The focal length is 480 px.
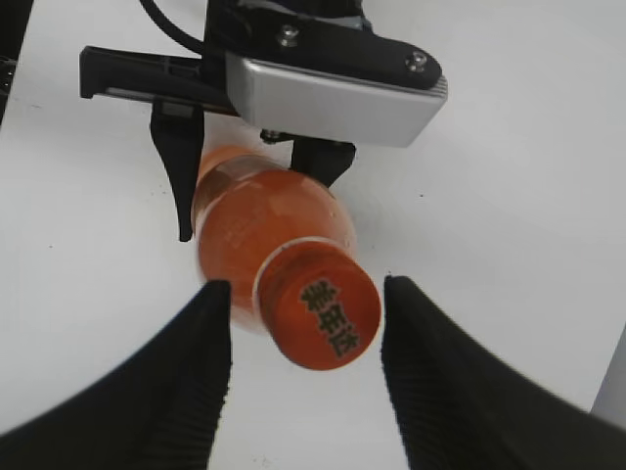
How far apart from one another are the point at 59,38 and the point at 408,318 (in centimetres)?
30.0

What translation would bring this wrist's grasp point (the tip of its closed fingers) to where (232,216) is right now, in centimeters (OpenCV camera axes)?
(-2.5, -2.5, 2.9)

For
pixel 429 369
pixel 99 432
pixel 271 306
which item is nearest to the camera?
pixel 99 432

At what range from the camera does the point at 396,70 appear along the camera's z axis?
15.1 cm

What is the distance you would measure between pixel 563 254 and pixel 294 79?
1.203 ft

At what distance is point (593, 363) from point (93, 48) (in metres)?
0.48

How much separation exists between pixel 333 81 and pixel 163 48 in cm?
21.3

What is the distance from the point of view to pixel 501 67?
14.99 inches

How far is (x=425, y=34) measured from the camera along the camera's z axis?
0.36 m

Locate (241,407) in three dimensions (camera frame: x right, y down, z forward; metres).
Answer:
(-0.057, 0.146, 0.369)

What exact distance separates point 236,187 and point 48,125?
0.679 feet

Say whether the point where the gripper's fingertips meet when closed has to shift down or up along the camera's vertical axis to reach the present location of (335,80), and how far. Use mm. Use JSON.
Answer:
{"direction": "up", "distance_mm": 66}

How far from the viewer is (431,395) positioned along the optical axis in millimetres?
84

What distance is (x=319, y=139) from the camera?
0.23 m

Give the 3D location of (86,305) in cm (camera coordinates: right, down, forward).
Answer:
(-15.6, 6.0, 32.9)

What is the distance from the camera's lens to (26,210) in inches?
12.21

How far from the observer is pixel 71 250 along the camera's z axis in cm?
32.1

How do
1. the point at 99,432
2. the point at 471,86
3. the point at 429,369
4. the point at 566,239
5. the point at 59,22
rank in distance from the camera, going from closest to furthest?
the point at 99,432
the point at 429,369
the point at 59,22
the point at 471,86
the point at 566,239

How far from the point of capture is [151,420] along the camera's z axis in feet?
0.21

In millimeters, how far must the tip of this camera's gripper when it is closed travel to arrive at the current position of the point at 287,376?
273

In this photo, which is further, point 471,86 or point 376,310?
point 471,86

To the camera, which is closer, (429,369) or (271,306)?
(429,369)

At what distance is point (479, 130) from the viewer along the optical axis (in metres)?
0.38

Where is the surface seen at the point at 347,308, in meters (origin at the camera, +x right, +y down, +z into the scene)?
(0.008, 0.022, 0.115)

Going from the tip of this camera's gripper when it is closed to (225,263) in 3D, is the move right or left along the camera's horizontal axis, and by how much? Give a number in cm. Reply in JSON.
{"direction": "left", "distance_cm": 2.5}

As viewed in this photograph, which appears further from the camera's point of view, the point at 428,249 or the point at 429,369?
the point at 428,249

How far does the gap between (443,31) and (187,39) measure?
0.23 meters
